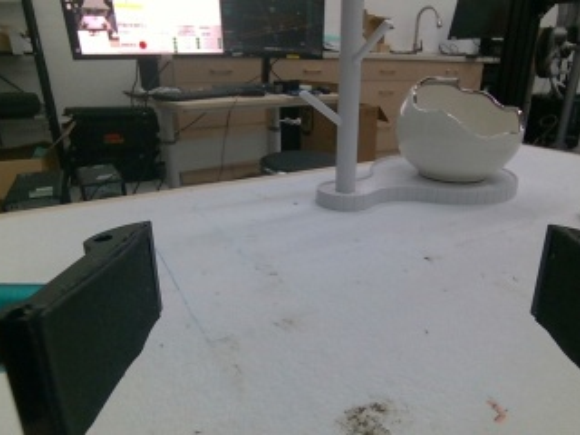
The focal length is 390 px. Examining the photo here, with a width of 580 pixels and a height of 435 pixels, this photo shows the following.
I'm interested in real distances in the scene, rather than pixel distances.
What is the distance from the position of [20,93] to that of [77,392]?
3039 millimetres

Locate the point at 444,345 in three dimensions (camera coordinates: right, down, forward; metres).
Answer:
(0.080, 0.066, 0.199)

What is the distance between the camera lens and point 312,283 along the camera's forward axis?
0.26 meters

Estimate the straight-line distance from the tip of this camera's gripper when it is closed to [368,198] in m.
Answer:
0.29

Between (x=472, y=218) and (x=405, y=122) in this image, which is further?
(x=405, y=122)

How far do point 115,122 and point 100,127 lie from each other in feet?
0.31

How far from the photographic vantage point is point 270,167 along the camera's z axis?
1326mm

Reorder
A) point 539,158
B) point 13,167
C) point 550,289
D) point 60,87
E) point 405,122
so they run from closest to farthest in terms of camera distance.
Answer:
point 550,289, point 405,122, point 539,158, point 13,167, point 60,87

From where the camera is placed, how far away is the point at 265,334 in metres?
0.21

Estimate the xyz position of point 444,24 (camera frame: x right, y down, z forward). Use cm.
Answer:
(125.6, -156.5, 312.0)

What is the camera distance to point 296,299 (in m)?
0.24

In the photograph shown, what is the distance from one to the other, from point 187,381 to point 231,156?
194.5 centimetres

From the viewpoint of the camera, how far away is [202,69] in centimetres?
233.5

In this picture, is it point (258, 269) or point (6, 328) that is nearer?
point (6, 328)

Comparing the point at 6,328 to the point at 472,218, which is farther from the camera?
the point at 472,218

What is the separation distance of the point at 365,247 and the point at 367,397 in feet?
0.50

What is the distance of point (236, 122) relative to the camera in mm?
2026

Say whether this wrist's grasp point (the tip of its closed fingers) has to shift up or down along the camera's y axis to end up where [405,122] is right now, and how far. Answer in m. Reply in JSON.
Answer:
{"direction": "up", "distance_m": 0.109}

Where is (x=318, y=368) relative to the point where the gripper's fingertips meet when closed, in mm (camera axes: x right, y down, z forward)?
(-1, 64, 73)

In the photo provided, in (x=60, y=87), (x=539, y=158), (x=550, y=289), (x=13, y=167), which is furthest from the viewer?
(x=60, y=87)

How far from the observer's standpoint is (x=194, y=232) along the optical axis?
33.4 centimetres

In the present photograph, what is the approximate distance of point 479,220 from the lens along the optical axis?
0.36 meters

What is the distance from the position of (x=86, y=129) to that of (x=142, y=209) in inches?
92.03

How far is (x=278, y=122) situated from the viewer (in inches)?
81.66

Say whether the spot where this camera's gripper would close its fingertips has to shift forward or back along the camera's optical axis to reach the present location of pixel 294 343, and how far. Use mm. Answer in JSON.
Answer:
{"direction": "forward", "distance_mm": 89}

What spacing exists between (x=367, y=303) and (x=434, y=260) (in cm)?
8.2

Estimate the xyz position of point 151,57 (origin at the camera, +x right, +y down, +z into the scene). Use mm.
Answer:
(-560, -650, 1613)
